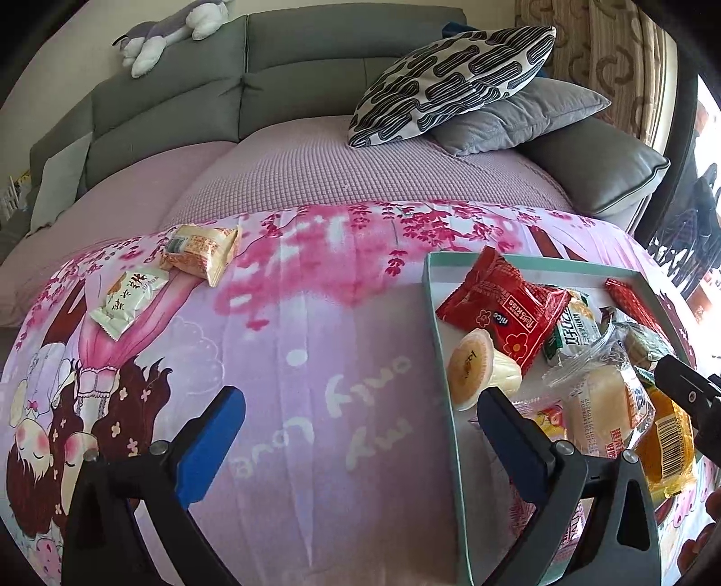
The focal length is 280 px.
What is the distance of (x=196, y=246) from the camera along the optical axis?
20.9cm

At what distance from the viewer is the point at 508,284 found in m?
0.156

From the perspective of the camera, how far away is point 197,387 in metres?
0.166

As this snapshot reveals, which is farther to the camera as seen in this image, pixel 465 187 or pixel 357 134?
pixel 357 134

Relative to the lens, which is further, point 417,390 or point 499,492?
point 417,390

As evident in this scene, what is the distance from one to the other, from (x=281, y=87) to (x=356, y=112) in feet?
1.387

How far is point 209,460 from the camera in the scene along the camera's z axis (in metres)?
0.073

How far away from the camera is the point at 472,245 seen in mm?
254

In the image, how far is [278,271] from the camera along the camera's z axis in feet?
0.778

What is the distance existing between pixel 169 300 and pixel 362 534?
248mm

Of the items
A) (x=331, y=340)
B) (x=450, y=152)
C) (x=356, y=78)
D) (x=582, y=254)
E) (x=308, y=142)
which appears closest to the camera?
(x=331, y=340)

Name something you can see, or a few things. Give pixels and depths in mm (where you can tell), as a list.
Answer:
- grey sofa (188, 103): 586 mm
- red packet (504, 312): 156 mm
- shallow teal-rimmed tray (434, 316)
- orange-white pack (203, 252): 207 mm
- plush toy (171, 30)
- patterned cushion (455, 82): 300 mm

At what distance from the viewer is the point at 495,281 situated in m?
0.162

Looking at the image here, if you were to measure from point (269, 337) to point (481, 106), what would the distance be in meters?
0.462

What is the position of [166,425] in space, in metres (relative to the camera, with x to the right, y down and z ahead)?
(-0.133, 0.080, 0.146)

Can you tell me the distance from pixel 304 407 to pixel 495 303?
0.135 meters

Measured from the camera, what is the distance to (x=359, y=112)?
15.98 inches

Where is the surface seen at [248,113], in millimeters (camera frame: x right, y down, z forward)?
(-349, -619, 659)
